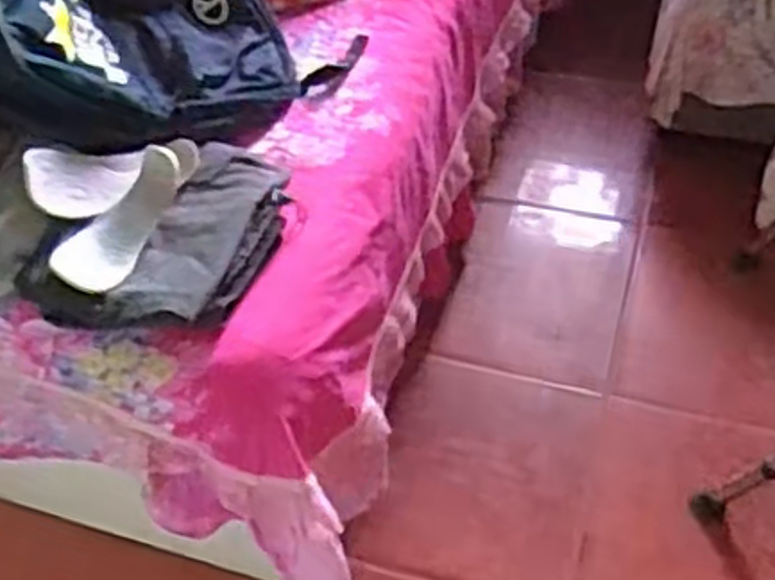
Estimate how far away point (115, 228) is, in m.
1.300
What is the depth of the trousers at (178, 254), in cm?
134.0
